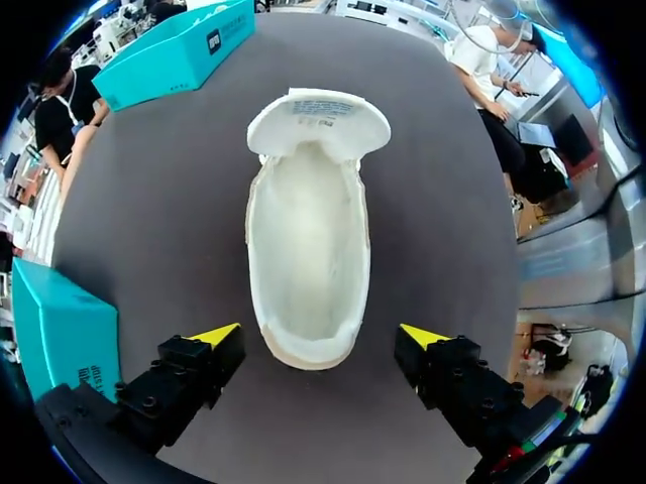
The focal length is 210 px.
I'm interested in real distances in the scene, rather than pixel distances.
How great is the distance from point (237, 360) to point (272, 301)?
0.048 metres

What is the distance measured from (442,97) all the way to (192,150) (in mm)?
525

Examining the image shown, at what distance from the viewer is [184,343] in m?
0.064

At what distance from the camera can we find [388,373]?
0.213 meters

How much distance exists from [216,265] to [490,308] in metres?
0.388

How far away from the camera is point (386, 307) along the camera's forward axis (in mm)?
230

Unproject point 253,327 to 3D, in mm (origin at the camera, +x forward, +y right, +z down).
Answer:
(210, -72, 87)

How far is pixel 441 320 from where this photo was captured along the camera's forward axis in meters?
0.233

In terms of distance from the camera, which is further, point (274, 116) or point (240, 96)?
point (240, 96)

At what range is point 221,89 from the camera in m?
0.284

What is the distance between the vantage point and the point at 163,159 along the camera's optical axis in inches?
9.51

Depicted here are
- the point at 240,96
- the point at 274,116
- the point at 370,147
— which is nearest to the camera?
the point at 274,116

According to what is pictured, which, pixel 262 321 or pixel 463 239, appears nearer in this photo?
pixel 262 321

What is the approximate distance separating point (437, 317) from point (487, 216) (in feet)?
0.651

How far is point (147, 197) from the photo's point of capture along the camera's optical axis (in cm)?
22.7

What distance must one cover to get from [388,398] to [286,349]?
0.194m

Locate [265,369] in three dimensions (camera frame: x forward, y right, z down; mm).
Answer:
(201, -60, 135)

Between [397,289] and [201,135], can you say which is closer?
[397,289]

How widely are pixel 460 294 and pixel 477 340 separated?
0.280 feet

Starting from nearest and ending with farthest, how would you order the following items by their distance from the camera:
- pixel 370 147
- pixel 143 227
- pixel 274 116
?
1. pixel 274 116
2. pixel 370 147
3. pixel 143 227

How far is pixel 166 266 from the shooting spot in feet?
0.694

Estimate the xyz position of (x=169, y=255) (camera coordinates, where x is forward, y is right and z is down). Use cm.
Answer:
(21.5, -18.7, 1.1)

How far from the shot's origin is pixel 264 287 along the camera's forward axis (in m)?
0.133
